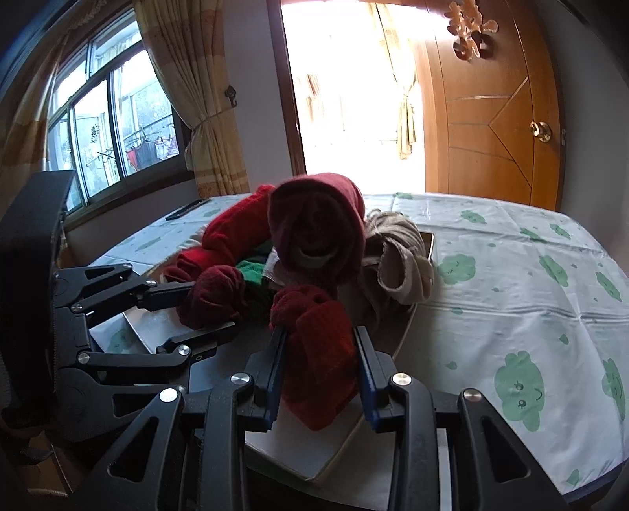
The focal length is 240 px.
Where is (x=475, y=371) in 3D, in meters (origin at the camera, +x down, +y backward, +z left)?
(0.067, -0.125, -0.103)

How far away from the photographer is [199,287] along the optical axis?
16.3cm

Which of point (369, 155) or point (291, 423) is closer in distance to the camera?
point (291, 423)

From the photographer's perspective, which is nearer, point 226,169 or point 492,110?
point 492,110

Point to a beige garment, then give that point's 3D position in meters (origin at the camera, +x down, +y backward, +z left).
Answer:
[397, 252], at (-0.012, -0.148, -0.050)

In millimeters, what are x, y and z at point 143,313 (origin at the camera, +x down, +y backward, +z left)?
(50, -222, 202)

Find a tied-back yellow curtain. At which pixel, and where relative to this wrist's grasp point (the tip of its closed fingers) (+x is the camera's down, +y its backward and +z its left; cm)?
(197, 98), offset (-83.2, -67.8, 56.6)

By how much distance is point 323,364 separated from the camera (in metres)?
0.097

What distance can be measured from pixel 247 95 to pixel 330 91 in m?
1.304

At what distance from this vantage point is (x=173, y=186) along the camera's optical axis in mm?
1064

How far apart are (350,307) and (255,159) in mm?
1134

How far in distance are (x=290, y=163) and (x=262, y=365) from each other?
1.164 meters

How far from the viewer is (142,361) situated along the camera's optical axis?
0.330 feet

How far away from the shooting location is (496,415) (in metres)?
0.050

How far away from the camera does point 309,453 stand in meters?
0.096

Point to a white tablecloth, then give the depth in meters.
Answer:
(511, 275), 0.199 meters

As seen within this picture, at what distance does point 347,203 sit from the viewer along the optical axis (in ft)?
0.394

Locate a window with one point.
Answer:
[110, 130]

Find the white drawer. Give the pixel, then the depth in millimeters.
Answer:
(299, 444), 102 millimeters

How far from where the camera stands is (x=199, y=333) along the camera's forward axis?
143 millimetres

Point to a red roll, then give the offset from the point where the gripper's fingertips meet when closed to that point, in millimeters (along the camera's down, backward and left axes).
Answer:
(322,354), offset (-1, 30, -1)

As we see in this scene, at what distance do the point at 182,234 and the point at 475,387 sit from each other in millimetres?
524
